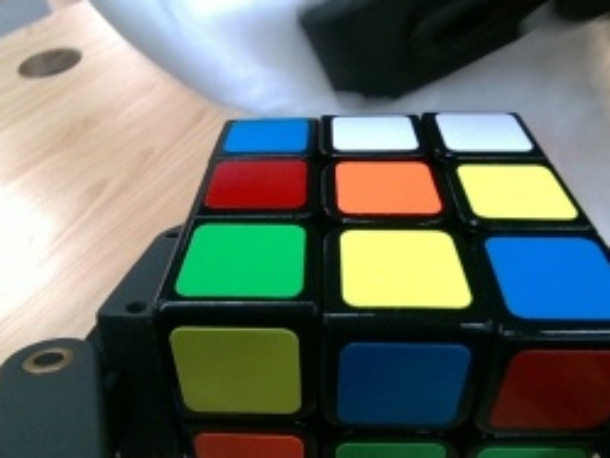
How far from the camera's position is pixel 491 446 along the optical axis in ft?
0.229

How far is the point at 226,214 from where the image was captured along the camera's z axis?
0.077 metres

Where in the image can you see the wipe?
[287, 30]

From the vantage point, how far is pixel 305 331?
6.2 cm

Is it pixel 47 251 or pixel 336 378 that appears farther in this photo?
pixel 47 251

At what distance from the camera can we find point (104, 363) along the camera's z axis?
0.072m

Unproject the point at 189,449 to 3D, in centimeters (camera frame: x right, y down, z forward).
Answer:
(-1.6, 3.1, 7.5)

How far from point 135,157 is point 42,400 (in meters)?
0.277

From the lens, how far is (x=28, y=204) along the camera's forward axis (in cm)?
29.9

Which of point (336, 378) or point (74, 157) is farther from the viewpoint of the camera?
point (74, 157)

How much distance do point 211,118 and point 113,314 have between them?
0.291 m

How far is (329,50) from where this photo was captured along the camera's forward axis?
0.109 meters

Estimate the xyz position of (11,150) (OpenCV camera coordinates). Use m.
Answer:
(-0.186, -0.049, 0.340)

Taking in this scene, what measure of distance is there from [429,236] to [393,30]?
52mm

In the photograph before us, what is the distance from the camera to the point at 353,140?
0.094 metres

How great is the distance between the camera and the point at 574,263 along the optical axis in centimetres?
6.8
